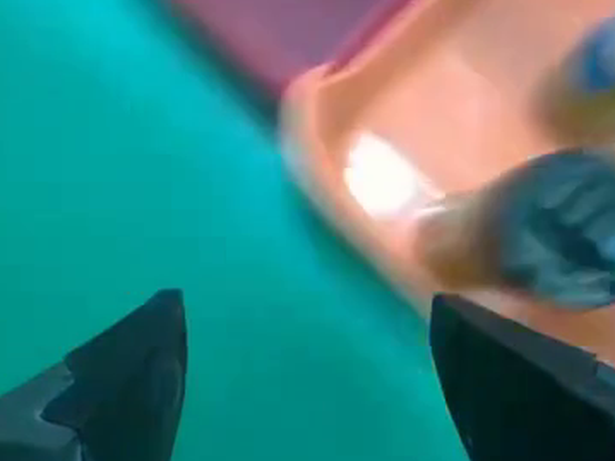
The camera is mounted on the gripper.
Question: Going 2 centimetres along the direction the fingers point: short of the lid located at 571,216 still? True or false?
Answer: True

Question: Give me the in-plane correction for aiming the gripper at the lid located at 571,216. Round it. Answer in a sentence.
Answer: Aligning the claw with the lid located at 571,216 in the gripper frame takes 7 centimetres right and 0 centimetres up.

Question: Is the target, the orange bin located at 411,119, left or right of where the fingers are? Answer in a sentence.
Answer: The lateral correction needed for the orange bin located at 411,119 is to the right.

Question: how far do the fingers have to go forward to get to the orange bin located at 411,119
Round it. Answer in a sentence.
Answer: The fingertips would draw even with the orange bin located at 411,119 after a forward move of 16 centimetres.

